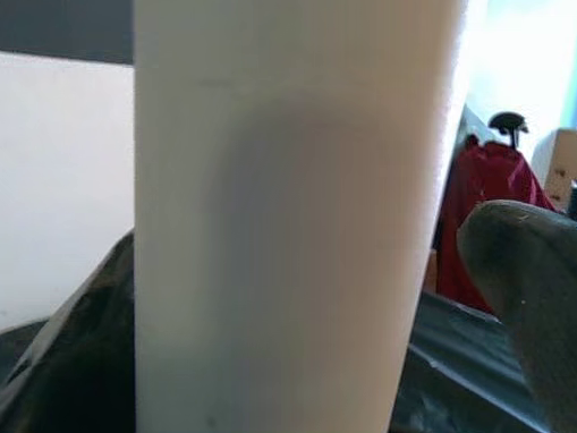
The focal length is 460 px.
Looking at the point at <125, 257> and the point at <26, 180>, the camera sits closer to the point at <125, 257>.
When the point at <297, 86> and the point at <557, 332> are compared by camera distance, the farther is the point at <557, 332>.
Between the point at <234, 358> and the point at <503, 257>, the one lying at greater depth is the point at <503, 257>.
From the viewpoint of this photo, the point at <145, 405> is 63 millimeters away.
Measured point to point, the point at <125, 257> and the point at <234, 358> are 26 millimeters apart.
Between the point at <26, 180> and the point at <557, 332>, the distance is 555 millimeters.
